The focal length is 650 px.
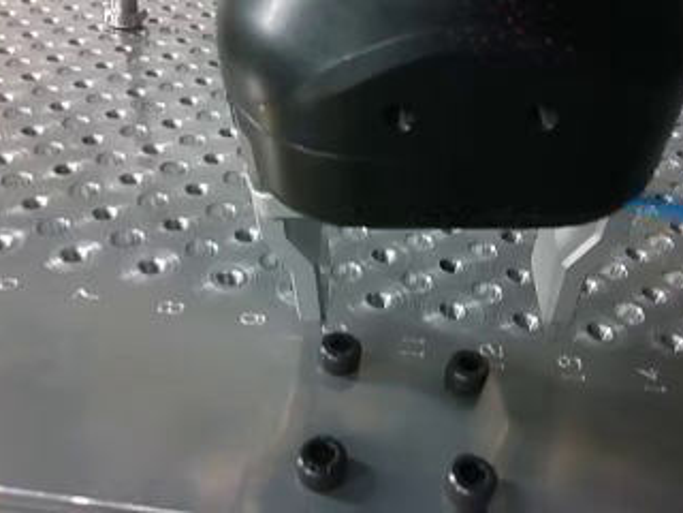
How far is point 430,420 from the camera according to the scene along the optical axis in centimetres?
14.1

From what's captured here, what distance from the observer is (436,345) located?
0.160 meters

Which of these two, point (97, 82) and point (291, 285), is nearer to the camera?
point (291, 285)

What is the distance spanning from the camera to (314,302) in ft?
0.523

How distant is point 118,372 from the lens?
14.4 centimetres

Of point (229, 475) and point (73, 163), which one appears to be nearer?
point (229, 475)

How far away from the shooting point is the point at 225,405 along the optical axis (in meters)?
0.140

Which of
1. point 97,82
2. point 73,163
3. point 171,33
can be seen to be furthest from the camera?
point 171,33

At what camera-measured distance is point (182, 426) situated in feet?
0.441

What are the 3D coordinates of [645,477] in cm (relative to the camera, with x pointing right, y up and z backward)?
(6.5, -4.7, -13.3)

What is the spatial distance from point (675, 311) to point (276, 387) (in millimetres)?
117

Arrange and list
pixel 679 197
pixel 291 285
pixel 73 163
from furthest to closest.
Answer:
pixel 679 197 → pixel 73 163 → pixel 291 285

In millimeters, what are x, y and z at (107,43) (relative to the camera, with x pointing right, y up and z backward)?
(-100, 91, -291)

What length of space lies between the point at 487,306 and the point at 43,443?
10.9 cm

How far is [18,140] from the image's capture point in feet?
0.720

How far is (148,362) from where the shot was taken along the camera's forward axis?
0.147m

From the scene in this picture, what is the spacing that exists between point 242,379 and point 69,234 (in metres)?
0.071

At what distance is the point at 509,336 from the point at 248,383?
0.067 meters

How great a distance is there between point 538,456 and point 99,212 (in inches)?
5.41

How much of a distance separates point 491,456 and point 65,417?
0.088 meters

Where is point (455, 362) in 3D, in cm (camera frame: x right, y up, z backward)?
(2.6, -2.4, -14.7)

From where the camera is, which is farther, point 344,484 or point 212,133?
point 212,133

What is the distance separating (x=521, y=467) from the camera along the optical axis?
0.436 feet
